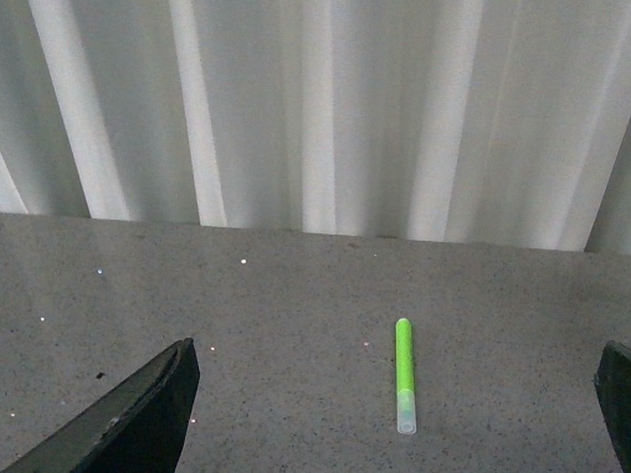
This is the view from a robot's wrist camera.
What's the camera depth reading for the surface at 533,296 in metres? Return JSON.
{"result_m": 0.559}

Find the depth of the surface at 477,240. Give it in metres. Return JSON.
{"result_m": 0.687}

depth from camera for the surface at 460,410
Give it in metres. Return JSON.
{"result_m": 0.413}

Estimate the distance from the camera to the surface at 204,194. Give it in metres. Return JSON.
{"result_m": 0.665}

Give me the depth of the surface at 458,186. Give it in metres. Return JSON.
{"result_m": 0.617}

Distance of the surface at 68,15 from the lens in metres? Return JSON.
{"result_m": 0.560}

